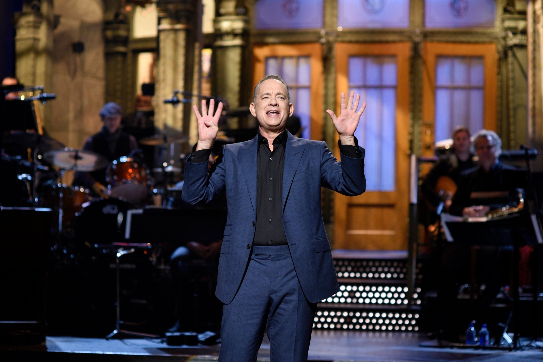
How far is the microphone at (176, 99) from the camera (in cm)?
1325.0
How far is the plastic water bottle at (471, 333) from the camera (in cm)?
994.5
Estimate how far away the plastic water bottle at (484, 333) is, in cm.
973.4
